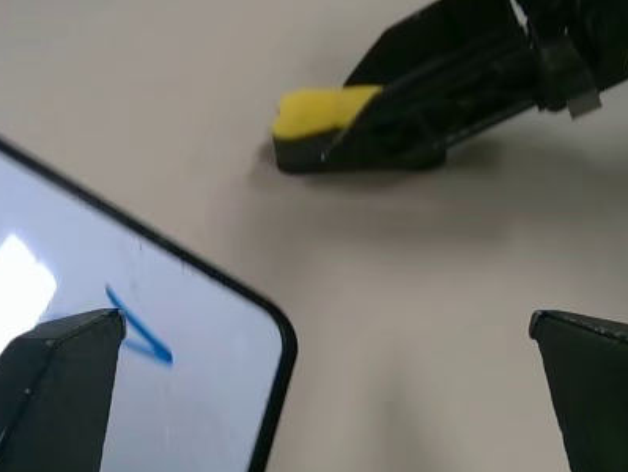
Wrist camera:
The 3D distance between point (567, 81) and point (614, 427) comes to 5.4 in.
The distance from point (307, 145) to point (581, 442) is 6.2 in.
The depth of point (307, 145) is 9.0 in.
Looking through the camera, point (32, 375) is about 2.6 in away.
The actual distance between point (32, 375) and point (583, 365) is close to 2.9 in.
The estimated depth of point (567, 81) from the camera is 7.5 in.
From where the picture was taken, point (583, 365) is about 3.5 in away.
